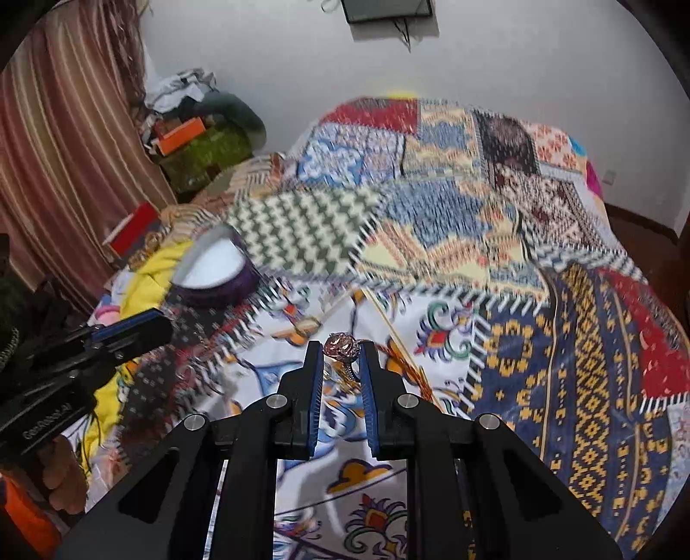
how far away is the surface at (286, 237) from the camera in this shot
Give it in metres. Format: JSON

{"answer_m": 0.302}

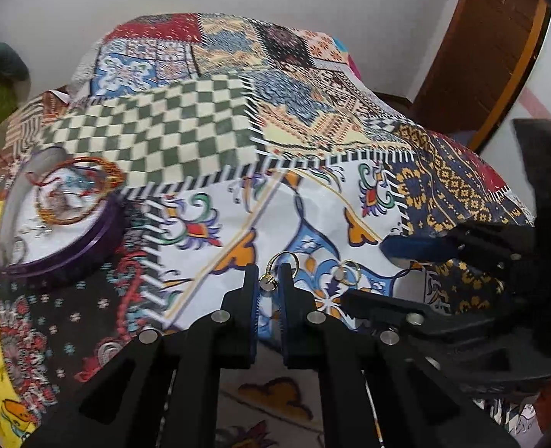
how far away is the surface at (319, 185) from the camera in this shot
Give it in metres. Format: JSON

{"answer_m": 0.159}

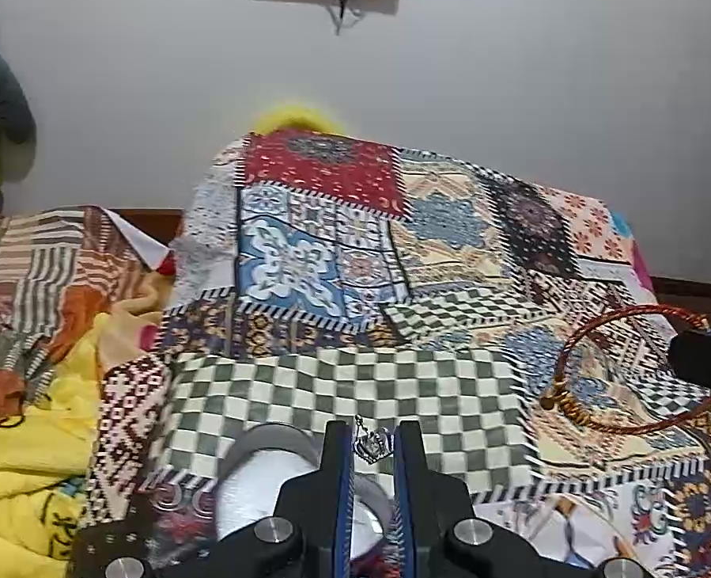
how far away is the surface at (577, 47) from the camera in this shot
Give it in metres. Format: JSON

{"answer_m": 1.278}

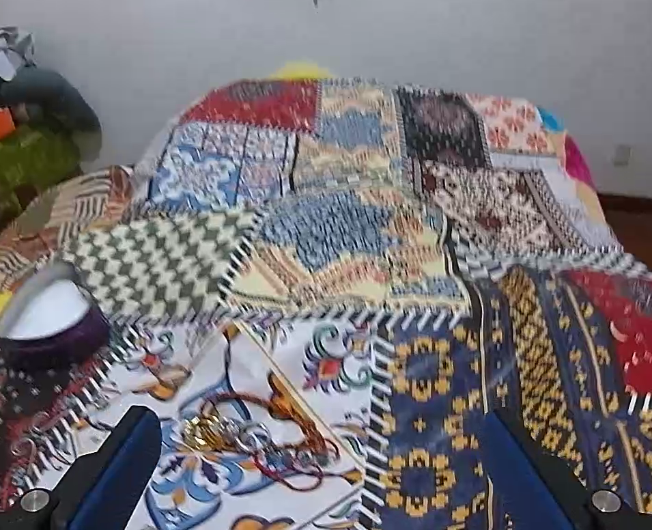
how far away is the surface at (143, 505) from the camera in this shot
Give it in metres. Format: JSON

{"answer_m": 0.187}

